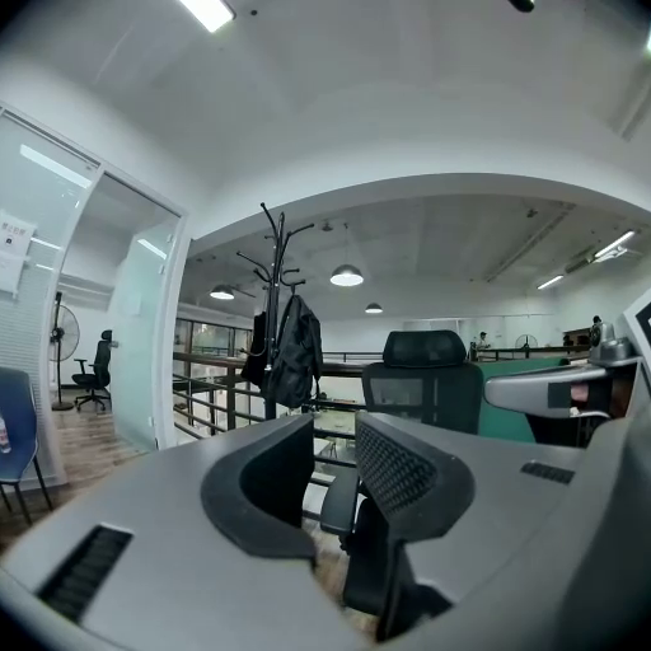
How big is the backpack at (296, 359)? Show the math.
True span ≈ 35.8 cm
Edges: (284, 404), (311, 312)
Apparent span = √((311 − 284)² + (404 − 312)²) = 96 px
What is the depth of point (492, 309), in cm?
487.0
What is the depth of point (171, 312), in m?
1.394
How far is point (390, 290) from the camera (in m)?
5.448
